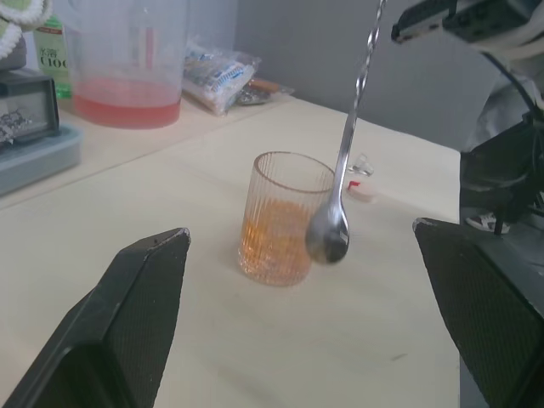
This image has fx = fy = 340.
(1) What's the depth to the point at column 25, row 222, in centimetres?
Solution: 28.6 centimetres.
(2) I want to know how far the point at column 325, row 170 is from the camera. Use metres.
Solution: 0.283 metres.
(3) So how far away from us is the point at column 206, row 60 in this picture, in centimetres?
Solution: 65.2 centimetres.
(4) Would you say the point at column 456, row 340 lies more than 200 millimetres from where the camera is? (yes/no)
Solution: No.
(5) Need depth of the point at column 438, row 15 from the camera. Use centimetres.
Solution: 21.8 centimetres.
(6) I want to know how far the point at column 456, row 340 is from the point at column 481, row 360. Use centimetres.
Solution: 0.9 centimetres.
